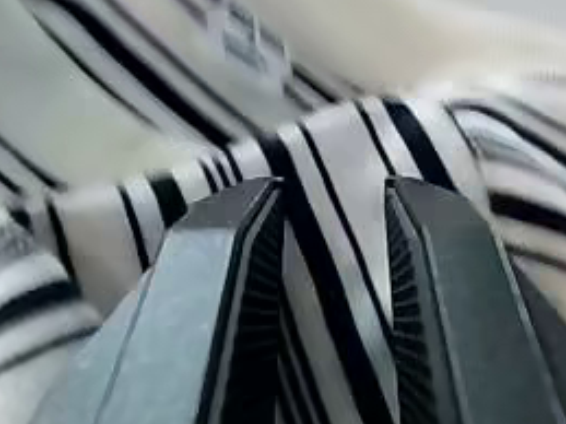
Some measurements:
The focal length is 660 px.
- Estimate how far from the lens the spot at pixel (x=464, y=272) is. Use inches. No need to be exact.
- approx. 3 inches
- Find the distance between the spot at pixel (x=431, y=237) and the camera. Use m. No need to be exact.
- approx. 0.08 meters
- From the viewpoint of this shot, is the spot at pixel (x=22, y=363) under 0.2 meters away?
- yes
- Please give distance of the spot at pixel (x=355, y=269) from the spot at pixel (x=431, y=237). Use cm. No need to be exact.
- approx. 2 centimeters
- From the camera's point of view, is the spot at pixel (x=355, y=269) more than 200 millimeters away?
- no
